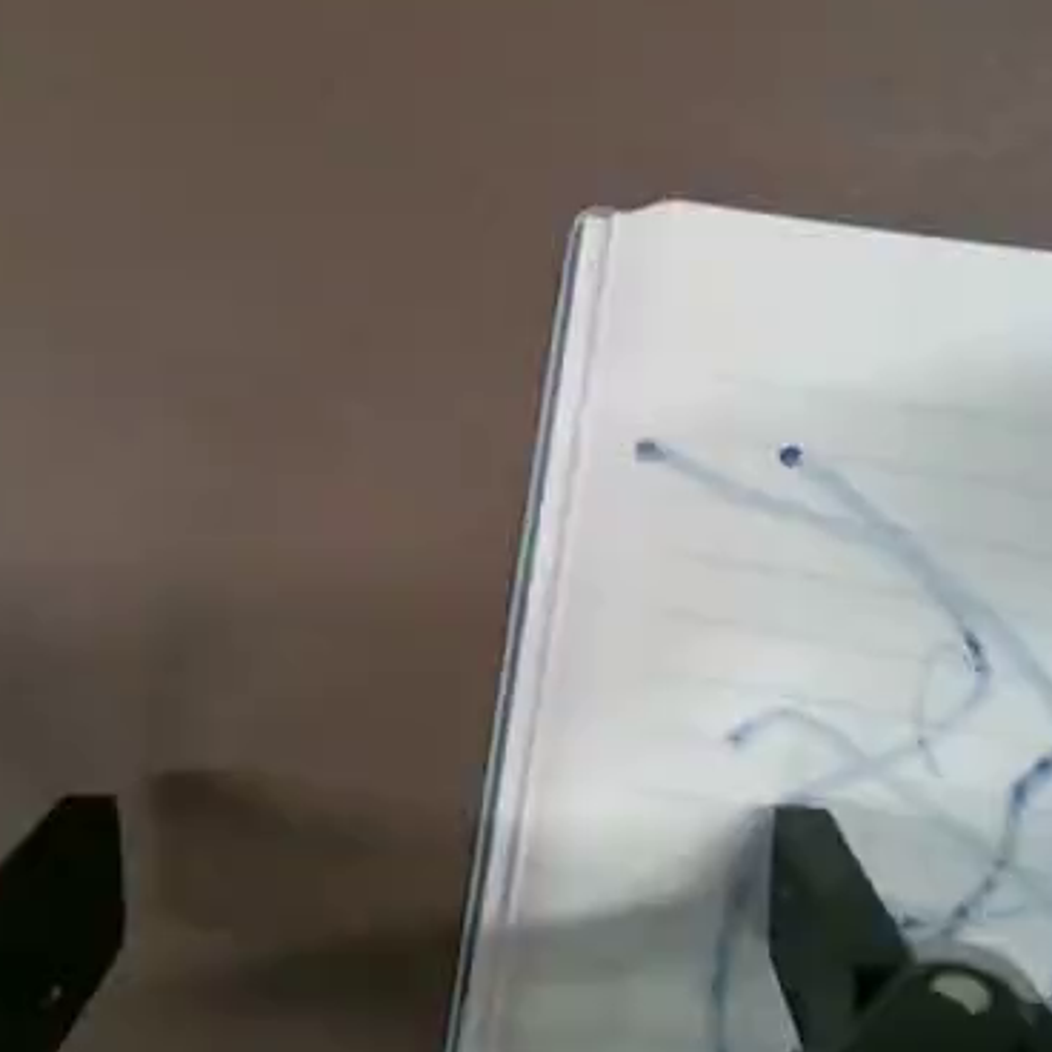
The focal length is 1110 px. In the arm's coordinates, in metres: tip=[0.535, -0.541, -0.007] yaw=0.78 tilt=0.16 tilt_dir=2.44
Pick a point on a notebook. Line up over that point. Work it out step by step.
Notebook: pixel (1004, 556)
Going straight down, the gripper lands at: (452, 818)
Gap right in the image: about 0.073 m
Gap up in the image: about 0.038 m
Image right, in the arm's axes = (cos(yaw), sin(yaw)) = (cos(0.78), sin(0.78)) = (0.711, 0.703)
Image up, in the arm's axes = (-sin(yaw), cos(yaw)) = (-0.703, 0.711)
Move = gap right * image right + gap up * image up = 0.073 * (0.711, 0.703) + 0.038 * (-0.703, 0.711) = (0.025, 0.078) m
Target = tip + move = (0.535, -0.541) + (0.025, 0.078) = (0.560, -0.463) m
Distance to move = sqrt(0.025^2 + 0.078^2) = 0.082 m
Lined up before the move (within 0.02 m)? 0.082 >= 0.02, so no
